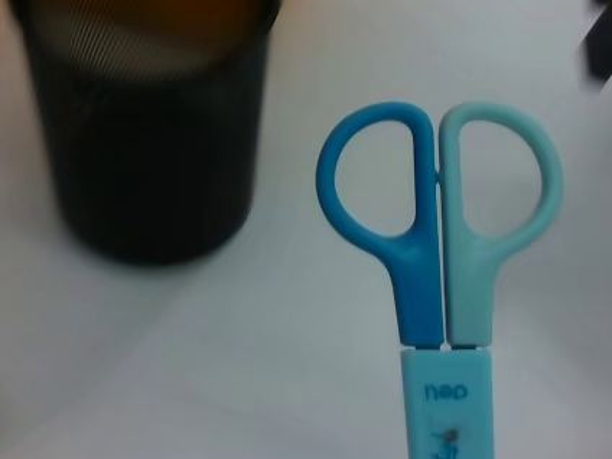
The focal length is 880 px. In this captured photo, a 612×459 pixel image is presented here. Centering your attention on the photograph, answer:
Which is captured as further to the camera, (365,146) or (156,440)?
(365,146)

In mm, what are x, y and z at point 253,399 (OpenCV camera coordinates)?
(-18, 58, 302)

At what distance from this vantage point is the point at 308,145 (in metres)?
0.361

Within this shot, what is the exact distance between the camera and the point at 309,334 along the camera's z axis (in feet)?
1.038

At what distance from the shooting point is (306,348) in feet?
1.028

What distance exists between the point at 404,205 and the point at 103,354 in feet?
0.426

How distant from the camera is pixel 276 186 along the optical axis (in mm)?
348

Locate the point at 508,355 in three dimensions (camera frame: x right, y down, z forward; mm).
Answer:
(71, 45, 321)

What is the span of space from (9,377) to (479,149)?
204 mm

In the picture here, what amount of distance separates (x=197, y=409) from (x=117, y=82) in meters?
0.118

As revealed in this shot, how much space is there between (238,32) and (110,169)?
62 mm

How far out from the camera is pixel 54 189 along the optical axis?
0.314m

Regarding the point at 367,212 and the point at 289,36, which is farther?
the point at 289,36

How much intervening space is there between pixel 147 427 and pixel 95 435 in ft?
0.056

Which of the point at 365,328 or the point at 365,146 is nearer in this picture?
the point at 365,328

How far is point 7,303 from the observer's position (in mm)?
310

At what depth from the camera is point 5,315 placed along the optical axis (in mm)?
307

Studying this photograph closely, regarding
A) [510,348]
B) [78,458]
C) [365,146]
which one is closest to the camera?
[78,458]

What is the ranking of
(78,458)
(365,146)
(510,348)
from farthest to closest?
(365,146)
(510,348)
(78,458)

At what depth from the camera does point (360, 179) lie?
354mm

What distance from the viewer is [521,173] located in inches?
14.31

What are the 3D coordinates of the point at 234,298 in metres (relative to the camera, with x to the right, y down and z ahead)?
(-0.026, 0.025, 0.321)

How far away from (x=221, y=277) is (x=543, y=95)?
0.165m
